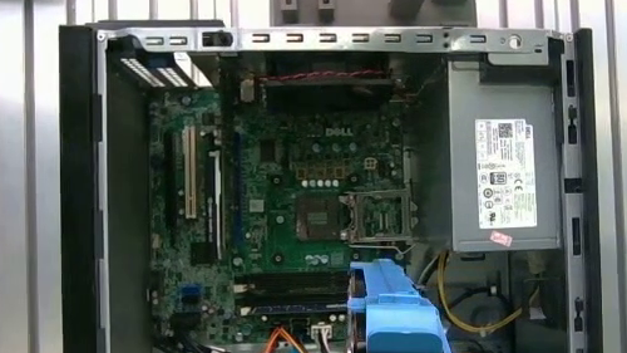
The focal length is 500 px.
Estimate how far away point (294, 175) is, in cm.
48.3
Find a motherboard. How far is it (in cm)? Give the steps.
Location: (276, 192)
Endpoints: (151, 212), (411, 210)
Apparent size = √((411 - 151)² + (212 - 210)²) = 260 px
Physical size ≈ 24.5 cm
Depth = focal length × physical size / apparent size = 500 × 24.5 / 260 = 47.1 cm
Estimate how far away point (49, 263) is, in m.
0.480
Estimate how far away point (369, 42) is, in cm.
33.5
